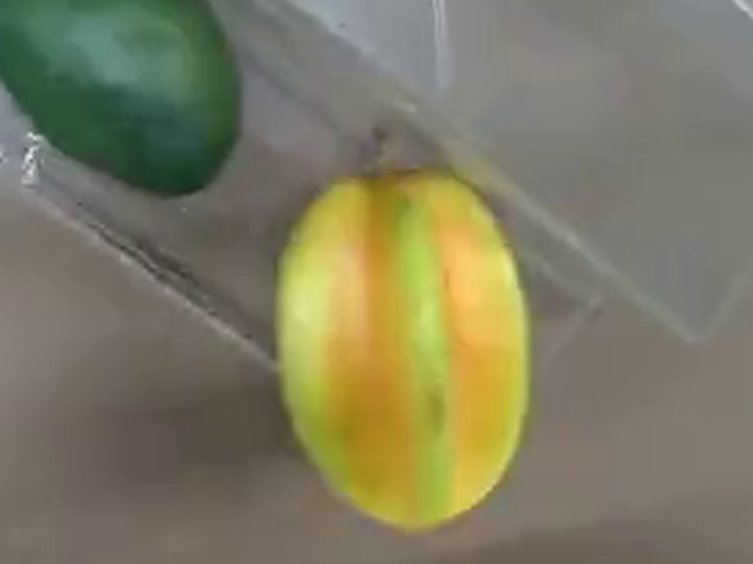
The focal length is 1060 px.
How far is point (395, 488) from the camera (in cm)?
29.7
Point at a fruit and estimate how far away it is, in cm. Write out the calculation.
Pixel: (403, 305)
Endpoints: (390, 175), (420, 530)
Apparent span = sqrt((420 - 390)^2 + (530 - 175)^2) = 356 px
True span ≈ 10.3 cm
Depth = focal length * true span / apparent span = 1060 * 10.3 / 356 = 30.7 cm
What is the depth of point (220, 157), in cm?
28.3
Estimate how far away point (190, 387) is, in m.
0.37
